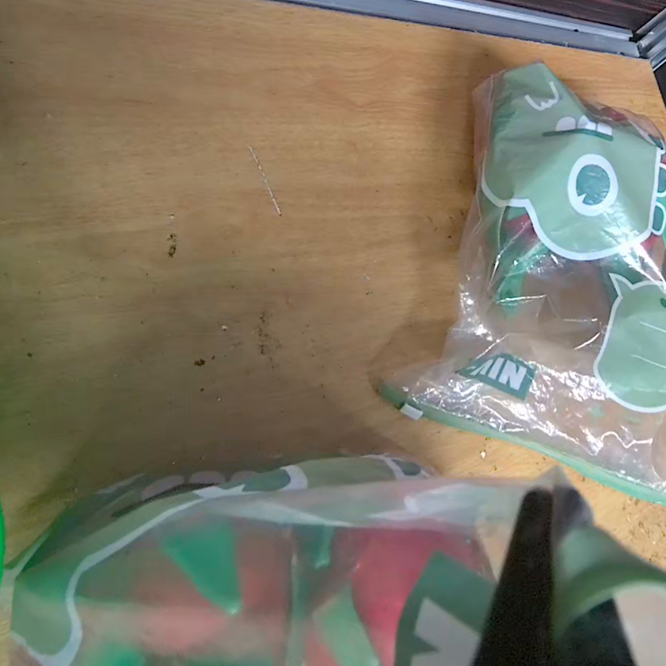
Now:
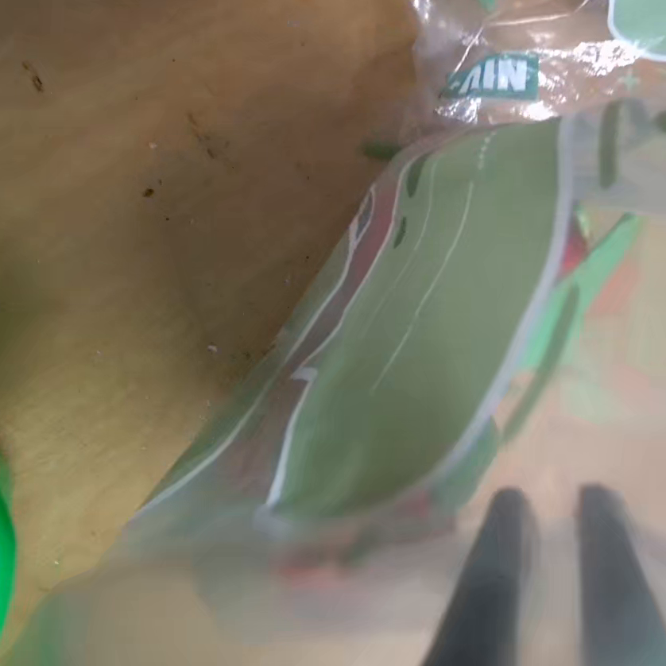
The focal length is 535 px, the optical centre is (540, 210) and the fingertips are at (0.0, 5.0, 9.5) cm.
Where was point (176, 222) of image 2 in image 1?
[206, 395]
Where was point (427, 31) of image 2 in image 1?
[463, 320]
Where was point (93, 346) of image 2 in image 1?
[75, 482]
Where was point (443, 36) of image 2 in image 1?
[472, 329]
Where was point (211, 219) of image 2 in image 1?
[234, 404]
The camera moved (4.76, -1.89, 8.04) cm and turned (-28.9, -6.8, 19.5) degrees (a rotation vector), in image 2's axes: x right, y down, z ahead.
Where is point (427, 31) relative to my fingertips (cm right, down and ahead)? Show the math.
Same point in image 1: (463, 320)
Lens distortion: small
Without the rotation = (463, 320) rotated by (28.9, 6.8, -19.5) degrees = (521, 58)
Shift in x = 521 − 427 = 94 px
Pixels from centre = 521 − 540 = -19 px
Depth = (focal length × move right − pixels from centre × move ahead) ÷ shift = (535 × 4.76 − (-19) × 8.04) ÷ 94 = (2546.6 − (-152.76)) ÷ 94 = 2699.36 ÷ 94 = 28.7 cm
Right of the camera ≈ -6.1 cm
Down from the camera ≈ -9.0 cm
From the fingertips = (right, down, depth) − fingertips = (-6.1, -9.0, 28.7) − (0.0, 5.0, 9.5) = (-6.1, -14.0, 19.2) cm
If I closed now, would that point be between the fingertips? no
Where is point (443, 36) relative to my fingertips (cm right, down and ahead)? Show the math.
Same point in image 1: (472, 329)
Lens distortion: small
Without the rotation = (472, 329) rotated by (28.9, 6.8, -19.5) degrees = (533, 63)
Shift in x = 533 − 443 = 90 px
Pixels from centre = 533 − 540 = -7 px
Depth = (focal length × move right − pixels from centre × move ahead) ÷ shift = (535 × 4.76 − (-7) × 8.04) ÷ 90 = (2546.6 − (-56.28)) ÷ 90 = 2602.88 ÷ 90 = 28.9 cm
Right of the camera ≈ -5.2 cm
Down from the camera ≈ -8.8 cm
From the fingertips = (right, down, depth) − fingertips = (-5.2, -8.8, 28.9) − (0.0, 5.0, 9.5) = (-5.2, -13.8, 19.4) cm
If I closed now, would that point be between the fingertips? no
